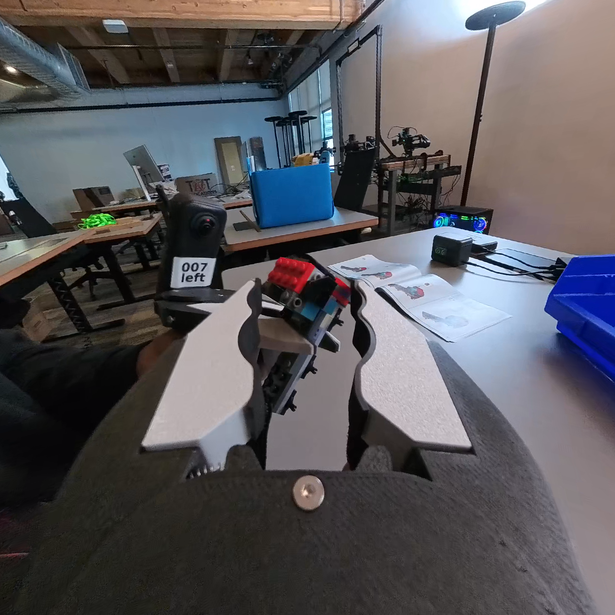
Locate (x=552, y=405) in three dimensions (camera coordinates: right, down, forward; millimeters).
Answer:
(250, 101, 271)

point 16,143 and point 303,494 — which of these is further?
point 16,143

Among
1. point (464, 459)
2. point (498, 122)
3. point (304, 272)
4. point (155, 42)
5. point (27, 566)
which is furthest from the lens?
point (155, 42)

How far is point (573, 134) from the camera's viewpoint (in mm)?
2106

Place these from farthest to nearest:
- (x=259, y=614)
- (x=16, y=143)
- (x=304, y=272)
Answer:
(x=16, y=143), (x=304, y=272), (x=259, y=614)

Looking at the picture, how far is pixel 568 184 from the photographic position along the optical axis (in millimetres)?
2214

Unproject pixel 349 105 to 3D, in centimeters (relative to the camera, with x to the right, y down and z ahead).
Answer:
(73.2, -354.0, 471.3)

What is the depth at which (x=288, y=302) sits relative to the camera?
135mm

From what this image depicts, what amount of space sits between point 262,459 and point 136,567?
23.2 centimetres

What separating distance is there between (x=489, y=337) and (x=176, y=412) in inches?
16.66

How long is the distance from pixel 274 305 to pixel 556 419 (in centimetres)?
29.3

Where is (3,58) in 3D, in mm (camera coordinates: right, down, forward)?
(-3707, -3033, 3296)

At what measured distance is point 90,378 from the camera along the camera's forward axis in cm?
28.5

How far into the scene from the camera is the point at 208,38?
4644mm

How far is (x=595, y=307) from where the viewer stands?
35.2cm

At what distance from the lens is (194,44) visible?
4.70 metres

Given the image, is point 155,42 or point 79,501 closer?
point 79,501

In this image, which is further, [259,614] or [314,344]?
[314,344]

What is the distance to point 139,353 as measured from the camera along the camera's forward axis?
263 millimetres

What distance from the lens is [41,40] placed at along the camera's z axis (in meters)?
3.88

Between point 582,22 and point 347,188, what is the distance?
6.953ft

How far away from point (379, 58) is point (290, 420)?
3.18 metres

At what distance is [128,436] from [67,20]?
553.2cm
